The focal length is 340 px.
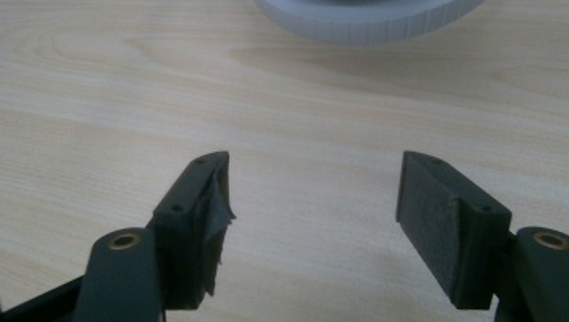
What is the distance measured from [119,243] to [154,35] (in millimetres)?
207

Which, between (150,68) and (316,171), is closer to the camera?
(316,171)

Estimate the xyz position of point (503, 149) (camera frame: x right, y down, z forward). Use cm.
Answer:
(9.6, -0.5, 15.1)

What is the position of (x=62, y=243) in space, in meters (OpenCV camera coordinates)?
(-0.113, 0.042, 0.174)

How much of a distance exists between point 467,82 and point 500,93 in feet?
0.051

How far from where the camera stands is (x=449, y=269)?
7.8cm

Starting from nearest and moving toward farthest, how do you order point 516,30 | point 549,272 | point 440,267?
point 549,272
point 440,267
point 516,30

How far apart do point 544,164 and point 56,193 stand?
0.241m

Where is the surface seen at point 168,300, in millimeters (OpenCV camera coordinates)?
(-24, 29, 70)

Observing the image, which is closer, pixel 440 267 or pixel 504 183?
pixel 440 267

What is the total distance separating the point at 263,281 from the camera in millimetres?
146

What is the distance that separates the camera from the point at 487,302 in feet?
0.244

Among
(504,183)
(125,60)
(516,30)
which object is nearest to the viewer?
(504,183)

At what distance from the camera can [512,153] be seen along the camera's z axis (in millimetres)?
149

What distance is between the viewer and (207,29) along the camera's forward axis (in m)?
0.227

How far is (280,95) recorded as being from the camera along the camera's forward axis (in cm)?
18.9

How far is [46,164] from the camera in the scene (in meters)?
0.200

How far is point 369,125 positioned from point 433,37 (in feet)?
0.218

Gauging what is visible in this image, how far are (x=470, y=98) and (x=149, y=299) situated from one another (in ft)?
0.545

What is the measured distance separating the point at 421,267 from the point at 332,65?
11.4 cm

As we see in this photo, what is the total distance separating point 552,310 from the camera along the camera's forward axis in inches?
2.04

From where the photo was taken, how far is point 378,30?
0.611ft

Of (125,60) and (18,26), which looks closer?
(125,60)
